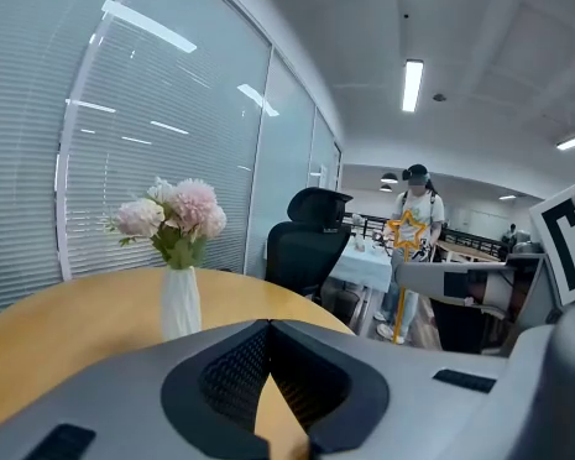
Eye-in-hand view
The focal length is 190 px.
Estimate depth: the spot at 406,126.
Approximately 133.8 in.
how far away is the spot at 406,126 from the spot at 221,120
roughly 164.0 in
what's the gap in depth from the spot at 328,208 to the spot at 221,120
It's 5.7 in farther away.
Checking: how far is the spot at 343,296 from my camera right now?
Approximately 72.4 in.
